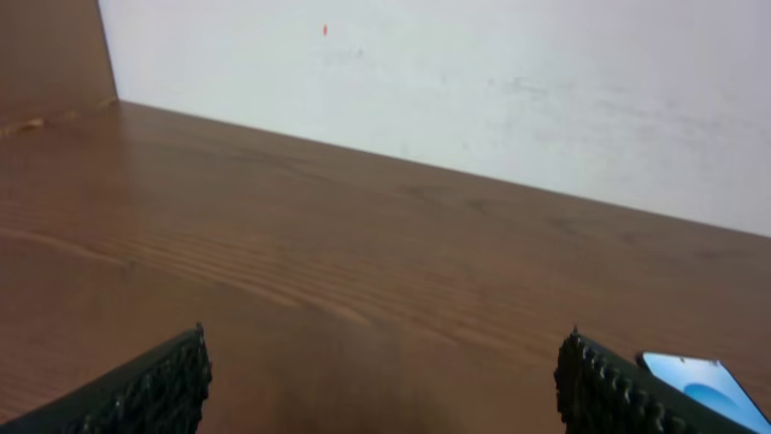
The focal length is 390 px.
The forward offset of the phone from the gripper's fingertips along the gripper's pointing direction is 16 centimeters.
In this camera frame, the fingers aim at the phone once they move down.
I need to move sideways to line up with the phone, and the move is 25 centimeters to the right.
